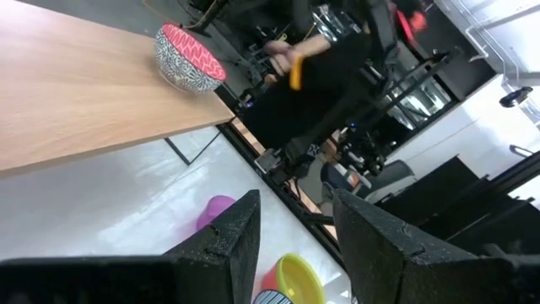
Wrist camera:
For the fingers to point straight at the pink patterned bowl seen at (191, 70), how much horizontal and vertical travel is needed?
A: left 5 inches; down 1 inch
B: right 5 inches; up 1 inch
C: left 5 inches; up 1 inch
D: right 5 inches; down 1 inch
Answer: C
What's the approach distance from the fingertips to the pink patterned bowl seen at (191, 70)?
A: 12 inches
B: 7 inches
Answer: A
